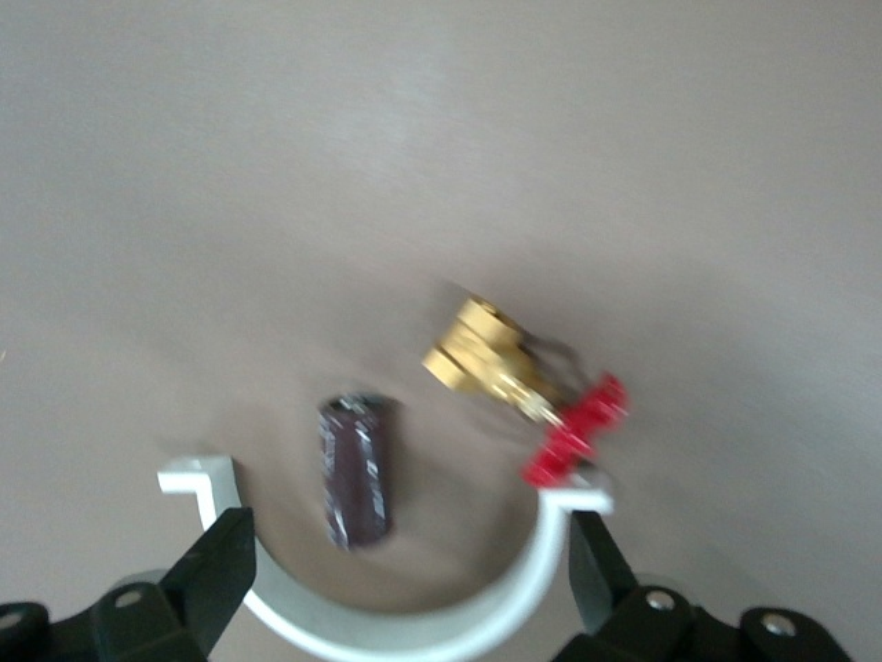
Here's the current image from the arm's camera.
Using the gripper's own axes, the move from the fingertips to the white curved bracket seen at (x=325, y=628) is 4.6 centimetres to the left, 8.3 centimetres down and 7.9 centimetres forward.
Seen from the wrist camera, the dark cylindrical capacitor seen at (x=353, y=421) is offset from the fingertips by 2.8 centimetres to the left.
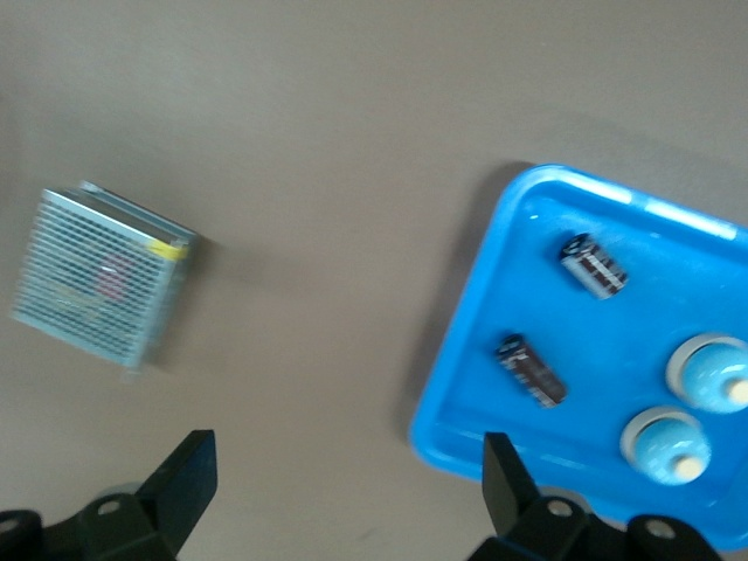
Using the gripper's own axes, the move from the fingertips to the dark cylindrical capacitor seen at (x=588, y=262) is 16.7 centimetres to the right, 6.4 centimetres up and 17.8 centimetres forward.
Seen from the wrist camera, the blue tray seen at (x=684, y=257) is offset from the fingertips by 25.6 centimetres to the right.
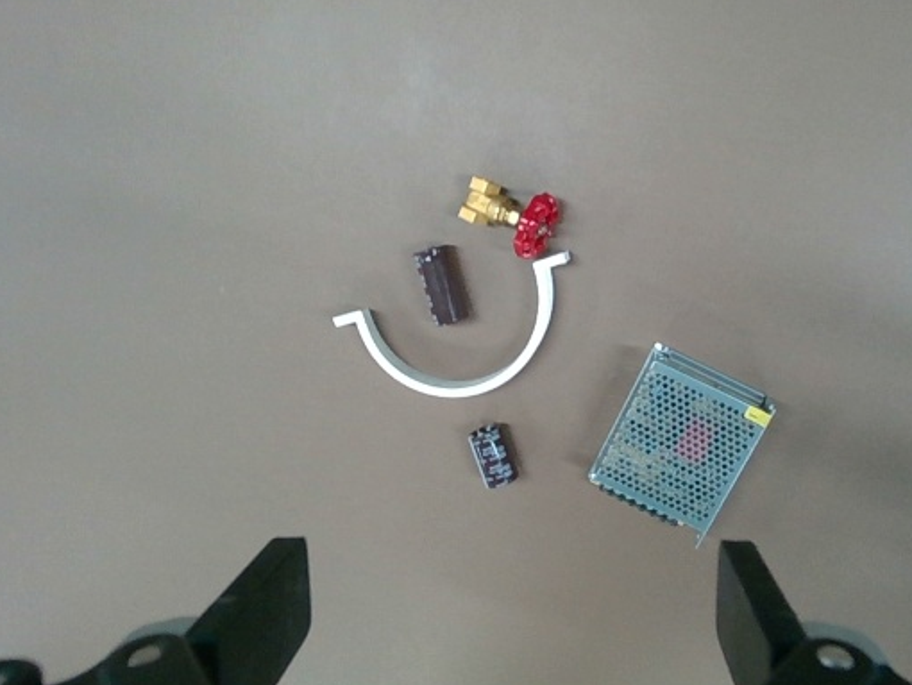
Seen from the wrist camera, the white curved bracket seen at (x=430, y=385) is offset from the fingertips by 9.4 centimetres to the left.
